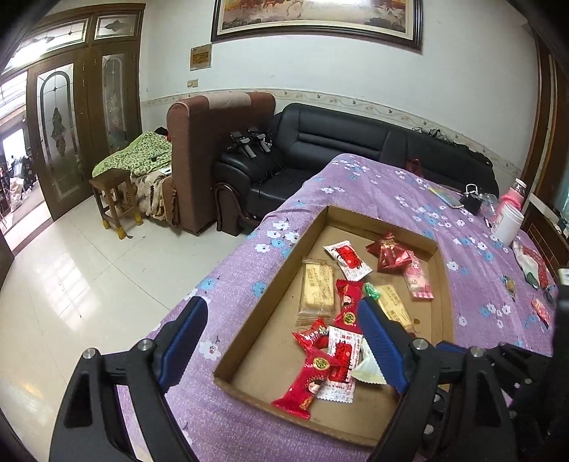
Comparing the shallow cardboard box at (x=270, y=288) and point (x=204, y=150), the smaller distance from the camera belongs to the shallow cardboard box at (x=270, y=288).
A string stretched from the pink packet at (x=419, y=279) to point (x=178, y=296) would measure 1183 millimetres.
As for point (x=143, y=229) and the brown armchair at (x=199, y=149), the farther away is point (x=143, y=229).
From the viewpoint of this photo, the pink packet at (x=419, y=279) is 255 millimetres away.
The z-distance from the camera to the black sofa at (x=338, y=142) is 1425 millimetres.
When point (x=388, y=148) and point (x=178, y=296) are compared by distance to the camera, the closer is point (x=178, y=296).
